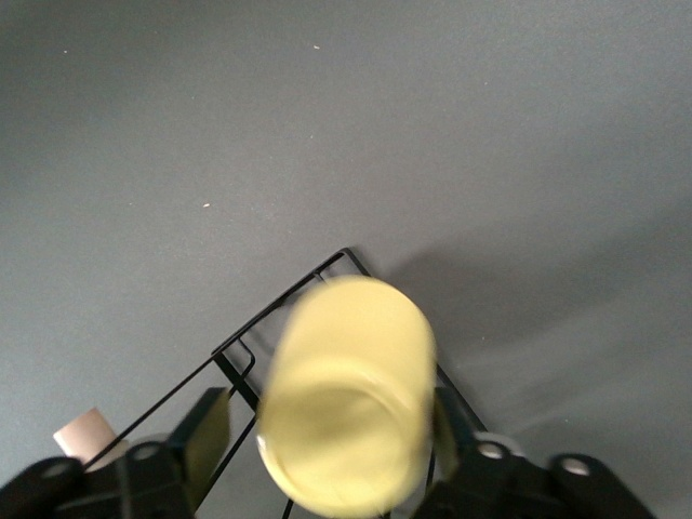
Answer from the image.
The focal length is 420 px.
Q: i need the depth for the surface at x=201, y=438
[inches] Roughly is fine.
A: Close to 5 in.
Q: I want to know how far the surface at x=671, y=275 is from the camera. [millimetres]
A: It's about 253 mm away.
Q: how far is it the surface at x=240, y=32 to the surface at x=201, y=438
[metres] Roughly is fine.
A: Looks like 0.25 m.
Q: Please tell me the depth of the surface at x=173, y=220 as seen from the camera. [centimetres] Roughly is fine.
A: It's about 30 cm away.
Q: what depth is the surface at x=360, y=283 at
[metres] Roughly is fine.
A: 0.19 m from the camera.
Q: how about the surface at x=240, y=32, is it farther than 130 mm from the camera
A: yes
